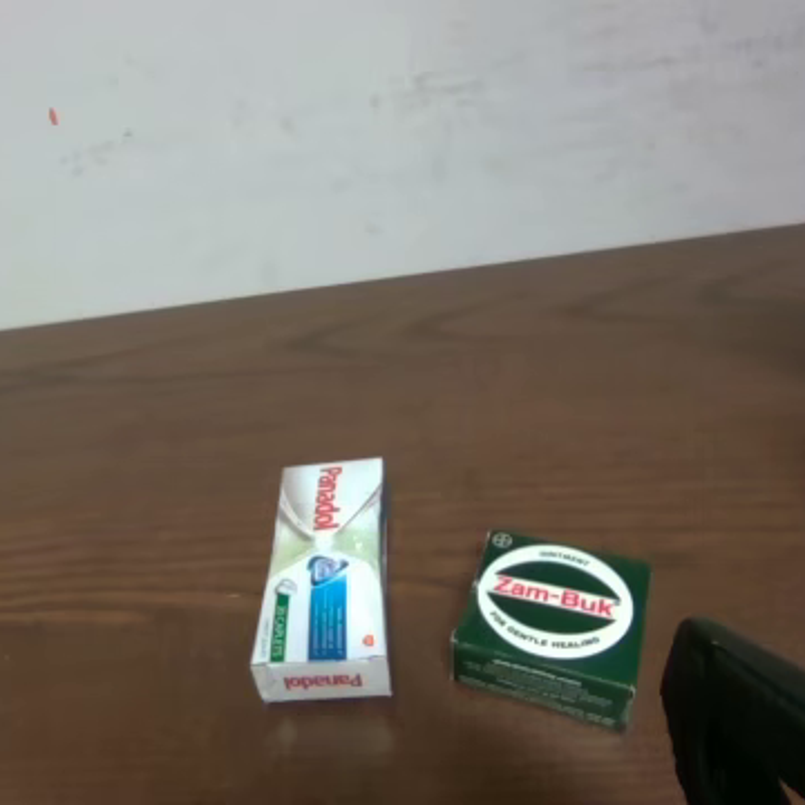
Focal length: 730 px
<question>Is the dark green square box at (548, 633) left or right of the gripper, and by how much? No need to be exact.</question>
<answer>right by 9 cm</answer>
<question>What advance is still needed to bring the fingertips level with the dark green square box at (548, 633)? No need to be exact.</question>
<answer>13 cm</answer>
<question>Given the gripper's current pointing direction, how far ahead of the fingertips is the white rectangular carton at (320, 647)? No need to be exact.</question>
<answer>13 cm</answer>
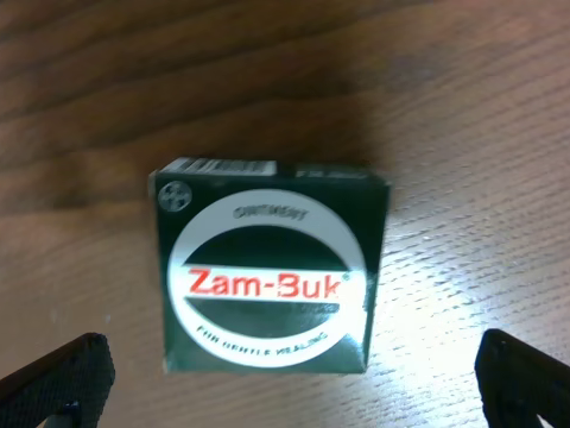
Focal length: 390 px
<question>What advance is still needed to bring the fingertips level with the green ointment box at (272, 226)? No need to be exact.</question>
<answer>2 cm</answer>
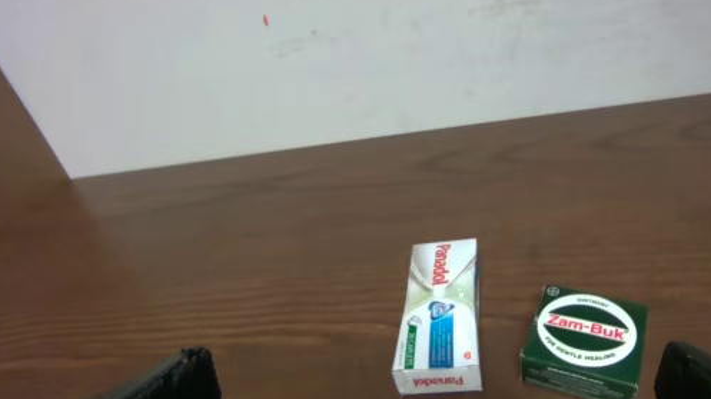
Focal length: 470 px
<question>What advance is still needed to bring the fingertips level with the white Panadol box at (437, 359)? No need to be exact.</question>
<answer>13 cm</answer>
